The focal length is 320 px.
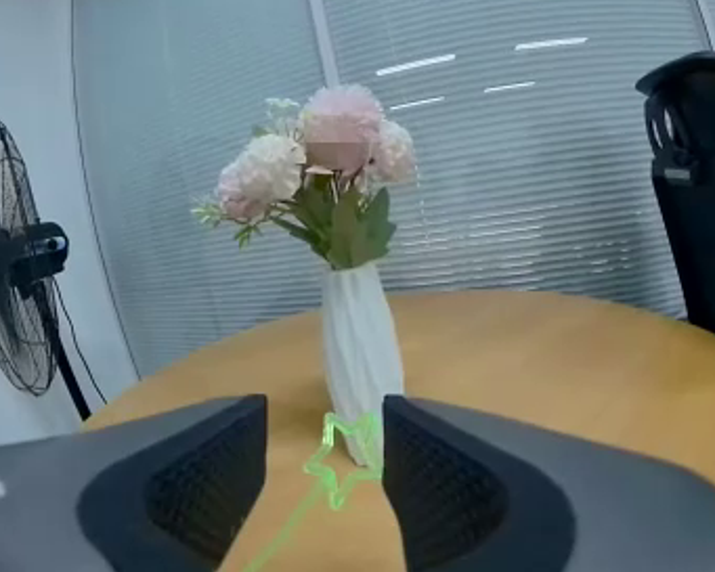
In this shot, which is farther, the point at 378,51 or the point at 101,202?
the point at 101,202

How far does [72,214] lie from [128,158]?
0.383 m

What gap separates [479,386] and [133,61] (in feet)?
4.641

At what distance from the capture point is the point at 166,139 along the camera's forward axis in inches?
34.52

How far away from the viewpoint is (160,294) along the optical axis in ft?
3.518

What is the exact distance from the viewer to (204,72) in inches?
30.83

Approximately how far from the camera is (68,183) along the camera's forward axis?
0.956 metres

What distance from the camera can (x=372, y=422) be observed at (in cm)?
28.6

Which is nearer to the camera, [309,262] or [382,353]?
[382,353]

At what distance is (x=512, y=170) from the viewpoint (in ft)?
2.368

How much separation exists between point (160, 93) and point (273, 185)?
107.5 cm

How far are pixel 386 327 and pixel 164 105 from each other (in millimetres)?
1082

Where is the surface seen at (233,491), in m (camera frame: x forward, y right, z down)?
(0.094, -0.039, 0.070)

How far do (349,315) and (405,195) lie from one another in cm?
59.7

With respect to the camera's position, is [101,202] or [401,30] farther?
[101,202]

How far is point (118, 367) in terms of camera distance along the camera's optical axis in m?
1.173

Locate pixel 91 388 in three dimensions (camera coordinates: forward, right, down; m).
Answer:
(1.054, -1.086, 0.470)

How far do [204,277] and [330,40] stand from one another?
83.6cm

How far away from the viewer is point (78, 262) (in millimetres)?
1019

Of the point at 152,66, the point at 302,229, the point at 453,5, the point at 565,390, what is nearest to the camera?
the point at 302,229

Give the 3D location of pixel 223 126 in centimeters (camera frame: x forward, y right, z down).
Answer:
(82.7, -40.2, -47.7)

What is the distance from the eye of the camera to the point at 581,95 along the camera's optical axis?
0.628m

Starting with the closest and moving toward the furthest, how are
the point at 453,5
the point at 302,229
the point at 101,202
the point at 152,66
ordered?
the point at 302,229, the point at 453,5, the point at 152,66, the point at 101,202
